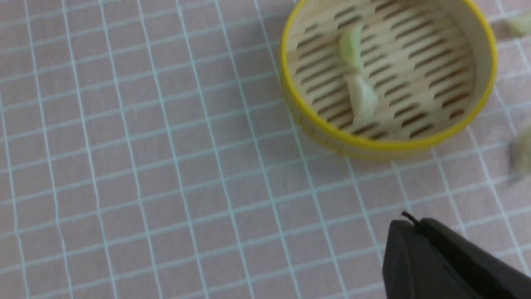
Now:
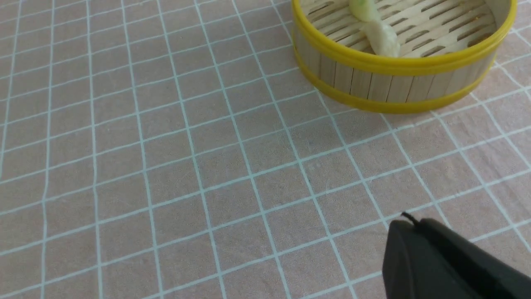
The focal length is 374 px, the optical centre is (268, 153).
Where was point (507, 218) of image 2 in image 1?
hidden
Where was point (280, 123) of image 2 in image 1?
[259, 161]
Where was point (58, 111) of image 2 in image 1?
[53, 129]
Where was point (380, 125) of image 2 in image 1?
[346, 173]
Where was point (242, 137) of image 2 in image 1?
[225, 172]
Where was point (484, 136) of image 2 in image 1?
[430, 192]
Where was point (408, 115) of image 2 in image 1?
[371, 164]
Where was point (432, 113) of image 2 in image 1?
[392, 165]
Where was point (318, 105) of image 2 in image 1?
[294, 145]
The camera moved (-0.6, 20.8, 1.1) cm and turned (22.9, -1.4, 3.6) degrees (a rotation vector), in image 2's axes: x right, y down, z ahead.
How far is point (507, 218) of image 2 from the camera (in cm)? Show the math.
In image 1: hidden, so can't triangulate
Depth by eye ≈ 31.4 cm
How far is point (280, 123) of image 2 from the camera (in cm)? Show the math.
In image 1: (259, 161)
Lens distortion: small
Without the rotation = (259, 161) rotated by (-22.9, 1.4, -3.6) degrees = (273, 321)
Disparity in y = 321 - 123 = 198 px
Pixels from centre = 321 - 153 = 168 px
Depth = (focal length · move down - pixels from centre · move ahead) / disparity = (374 · 20.8 - 168 · 1.1) / 198 = (7779.2 - 184.8) / 198 = 7594.4 / 198 = 38.4 cm
